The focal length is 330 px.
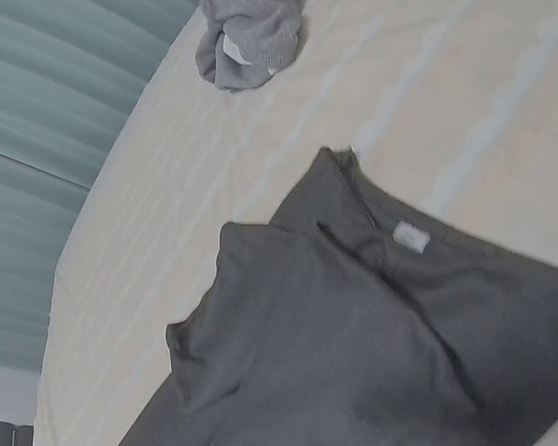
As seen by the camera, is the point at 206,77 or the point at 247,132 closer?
the point at 247,132

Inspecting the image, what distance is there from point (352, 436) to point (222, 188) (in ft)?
0.897

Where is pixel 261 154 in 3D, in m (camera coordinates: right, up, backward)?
(-0.016, 0.066, -0.323)

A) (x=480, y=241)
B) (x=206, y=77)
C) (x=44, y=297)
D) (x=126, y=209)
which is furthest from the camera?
(x=44, y=297)

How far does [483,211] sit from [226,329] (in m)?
0.186

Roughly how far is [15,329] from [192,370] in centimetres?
229.0

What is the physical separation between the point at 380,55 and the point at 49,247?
1.889 m

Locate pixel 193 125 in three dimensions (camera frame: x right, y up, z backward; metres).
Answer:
(-0.128, 0.153, -0.508)

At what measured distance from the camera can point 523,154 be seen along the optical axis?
0.491 ft

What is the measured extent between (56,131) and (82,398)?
1331 millimetres

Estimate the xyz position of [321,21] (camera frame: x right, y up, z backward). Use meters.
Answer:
(0.049, 0.220, -0.350)

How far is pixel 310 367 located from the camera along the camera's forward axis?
169 mm

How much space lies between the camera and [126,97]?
4.616 feet

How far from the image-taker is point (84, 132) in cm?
140.3

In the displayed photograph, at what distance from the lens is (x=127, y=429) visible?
1.012ft

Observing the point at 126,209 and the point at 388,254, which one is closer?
the point at 388,254

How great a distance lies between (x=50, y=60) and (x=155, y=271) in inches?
53.48

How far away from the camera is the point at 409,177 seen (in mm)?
195

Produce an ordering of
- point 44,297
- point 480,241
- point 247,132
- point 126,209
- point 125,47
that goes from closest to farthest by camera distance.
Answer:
point 480,241 < point 247,132 < point 126,209 < point 125,47 < point 44,297

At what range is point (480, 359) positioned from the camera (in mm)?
118

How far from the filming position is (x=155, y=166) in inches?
23.31

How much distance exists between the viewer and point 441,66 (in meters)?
0.209

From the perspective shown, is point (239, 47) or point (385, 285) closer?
point (385, 285)
